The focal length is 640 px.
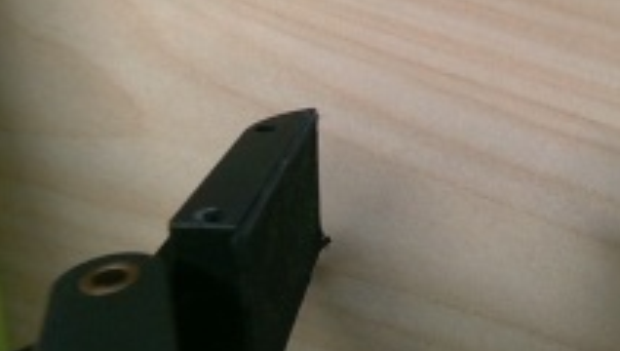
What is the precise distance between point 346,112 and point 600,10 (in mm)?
60

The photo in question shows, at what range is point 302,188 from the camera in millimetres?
84

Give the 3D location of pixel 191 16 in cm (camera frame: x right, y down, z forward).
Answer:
(-2.5, -3.4, 14.0)

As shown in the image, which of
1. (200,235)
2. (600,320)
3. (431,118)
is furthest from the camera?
(431,118)

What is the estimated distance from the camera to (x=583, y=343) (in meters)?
0.10

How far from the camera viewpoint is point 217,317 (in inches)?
2.66

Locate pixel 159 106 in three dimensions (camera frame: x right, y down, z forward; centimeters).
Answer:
(-2.9, -1.4, 13.1)

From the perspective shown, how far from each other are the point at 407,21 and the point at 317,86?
0.96 inches

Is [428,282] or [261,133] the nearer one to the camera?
[261,133]

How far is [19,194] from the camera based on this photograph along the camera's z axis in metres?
0.13

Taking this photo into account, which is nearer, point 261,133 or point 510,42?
point 261,133

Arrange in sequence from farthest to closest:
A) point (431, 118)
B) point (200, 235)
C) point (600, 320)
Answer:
point (431, 118) → point (600, 320) → point (200, 235)

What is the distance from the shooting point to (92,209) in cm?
12.4

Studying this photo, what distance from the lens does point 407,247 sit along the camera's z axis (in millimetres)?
111

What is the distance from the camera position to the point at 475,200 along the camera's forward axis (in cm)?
11.3

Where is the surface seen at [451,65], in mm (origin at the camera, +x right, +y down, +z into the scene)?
(29, -22, 126)

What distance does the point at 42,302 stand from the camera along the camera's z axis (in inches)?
4.39

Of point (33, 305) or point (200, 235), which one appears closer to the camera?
point (200, 235)

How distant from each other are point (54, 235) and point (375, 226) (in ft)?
0.18

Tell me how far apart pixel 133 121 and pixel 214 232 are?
0.07m

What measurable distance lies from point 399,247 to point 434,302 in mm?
11

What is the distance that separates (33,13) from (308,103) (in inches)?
2.55

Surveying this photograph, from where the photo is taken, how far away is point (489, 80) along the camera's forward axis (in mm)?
123
